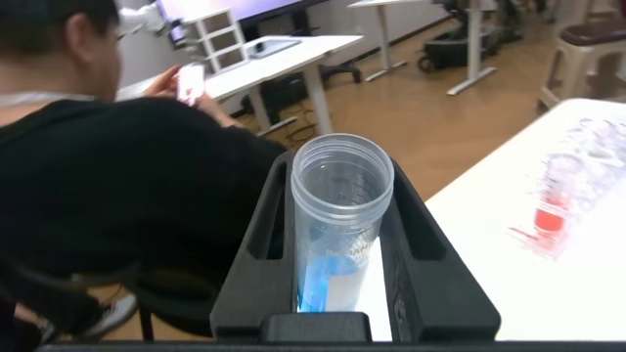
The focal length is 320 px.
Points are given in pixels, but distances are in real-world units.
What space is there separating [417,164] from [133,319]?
63.11 inches

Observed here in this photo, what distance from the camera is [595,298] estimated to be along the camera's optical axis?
0.316 meters

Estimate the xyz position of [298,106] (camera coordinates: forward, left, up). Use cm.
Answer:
(300.8, 7.7, 65.4)

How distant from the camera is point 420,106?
7.789 feet

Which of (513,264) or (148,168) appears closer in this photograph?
(513,264)

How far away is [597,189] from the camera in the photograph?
42.4 cm

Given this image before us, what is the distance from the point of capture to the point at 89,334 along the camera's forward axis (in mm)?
1297

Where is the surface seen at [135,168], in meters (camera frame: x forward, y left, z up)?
(0.407, 0.222, 0.008)

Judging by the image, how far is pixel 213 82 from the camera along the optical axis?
5.091 feet

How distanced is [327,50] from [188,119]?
123.3cm

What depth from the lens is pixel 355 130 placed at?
2298mm

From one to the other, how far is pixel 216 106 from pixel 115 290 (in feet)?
4.387

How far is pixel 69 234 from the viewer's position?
419mm

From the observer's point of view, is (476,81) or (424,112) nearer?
(424,112)

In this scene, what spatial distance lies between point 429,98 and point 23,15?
8.073 ft

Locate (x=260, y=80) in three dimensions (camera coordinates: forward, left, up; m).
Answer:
(1.398, 0.205, 0.417)

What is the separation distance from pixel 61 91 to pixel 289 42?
63.47 inches

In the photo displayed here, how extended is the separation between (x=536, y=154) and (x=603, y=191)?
109 mm

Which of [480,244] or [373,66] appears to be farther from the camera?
[373,66]

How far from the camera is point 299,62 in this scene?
147.4 cm

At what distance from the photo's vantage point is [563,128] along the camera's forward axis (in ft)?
1.813

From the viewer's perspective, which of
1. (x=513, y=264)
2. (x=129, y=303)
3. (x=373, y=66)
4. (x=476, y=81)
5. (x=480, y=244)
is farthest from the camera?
(x=373, y=66)

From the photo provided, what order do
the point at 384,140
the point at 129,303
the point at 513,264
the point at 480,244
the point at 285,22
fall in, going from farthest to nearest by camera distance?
the point at 285,22 → the point at 384,140 → the point at 129,303 → the point at 480,244 → the point at 513,264
